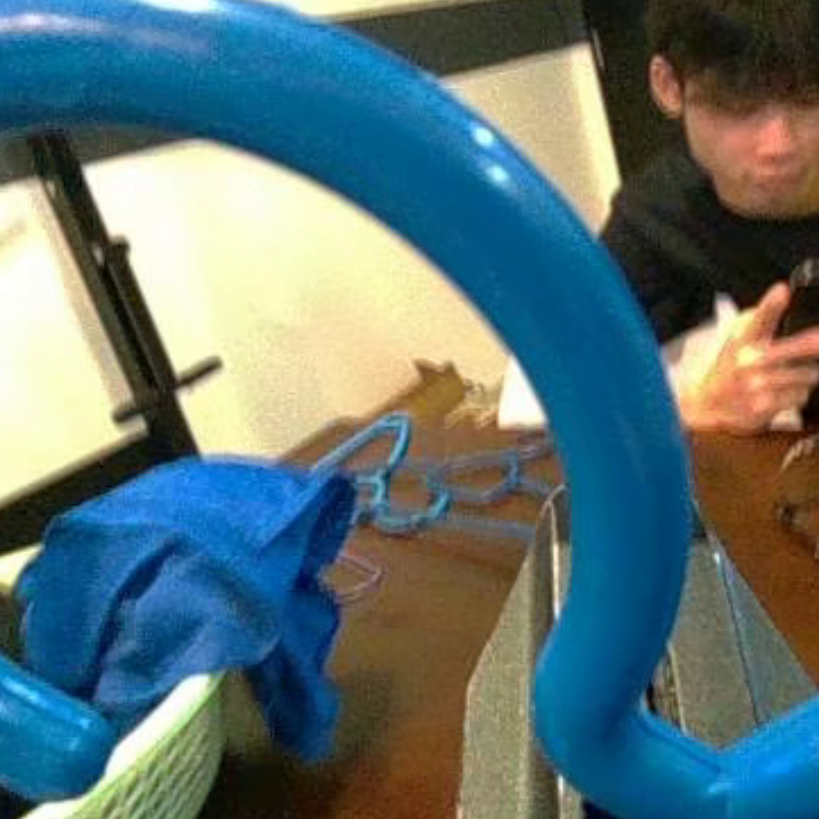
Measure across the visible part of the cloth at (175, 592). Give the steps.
Physical size ≈ 14.4 cm
Opposite edges: (26, 570), (336, 617)
Size in the image = √((336 − 26)² + (617 − 570)²) = 314 px
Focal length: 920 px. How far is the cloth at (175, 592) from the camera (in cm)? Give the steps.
Distance from the camera = focal length × physical size ÷ size in the image = 920 × 14.4 ÷ 314 = 42.2 cm
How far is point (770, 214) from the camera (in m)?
0.784
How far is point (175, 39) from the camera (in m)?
0.056
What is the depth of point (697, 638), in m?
0.078
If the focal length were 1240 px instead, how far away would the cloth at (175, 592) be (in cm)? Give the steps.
Distance from the camera = focal length × physical size ÷ size in the image = 1240 × 14.4 ÷ 314 = 56.9 cm
